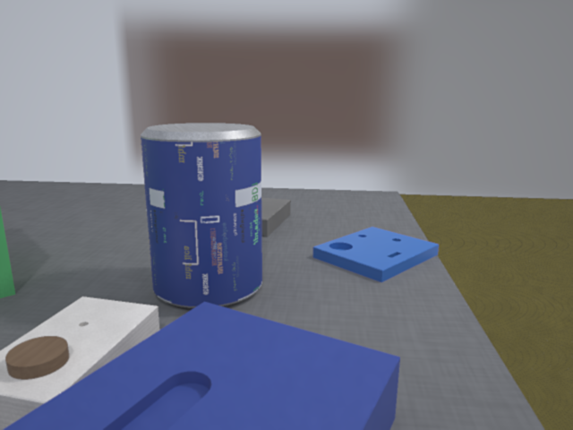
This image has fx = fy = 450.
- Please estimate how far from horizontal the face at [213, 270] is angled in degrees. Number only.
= 90
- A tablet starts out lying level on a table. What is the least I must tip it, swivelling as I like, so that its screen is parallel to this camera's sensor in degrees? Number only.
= 74
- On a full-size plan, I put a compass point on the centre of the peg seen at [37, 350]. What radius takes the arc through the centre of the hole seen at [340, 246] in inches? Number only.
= 9.2
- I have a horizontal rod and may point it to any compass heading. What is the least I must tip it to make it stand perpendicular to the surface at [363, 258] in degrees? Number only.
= 89
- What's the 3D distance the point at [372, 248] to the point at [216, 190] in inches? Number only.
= 6.2
